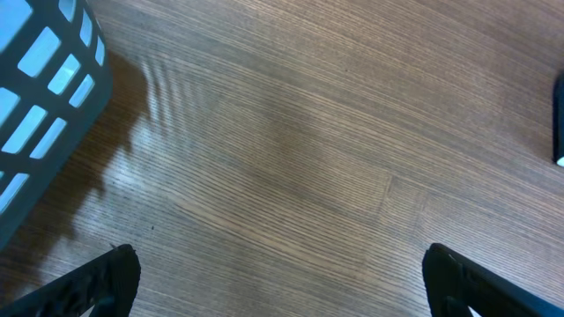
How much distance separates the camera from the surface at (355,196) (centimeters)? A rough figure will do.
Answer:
25 cm
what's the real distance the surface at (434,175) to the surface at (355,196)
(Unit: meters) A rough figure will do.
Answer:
0.08 m
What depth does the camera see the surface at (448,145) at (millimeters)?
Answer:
270 mm
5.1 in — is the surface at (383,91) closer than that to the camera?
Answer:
nope
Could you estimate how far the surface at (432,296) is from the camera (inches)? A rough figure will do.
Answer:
4 in
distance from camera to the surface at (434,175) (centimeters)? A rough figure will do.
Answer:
26 cm
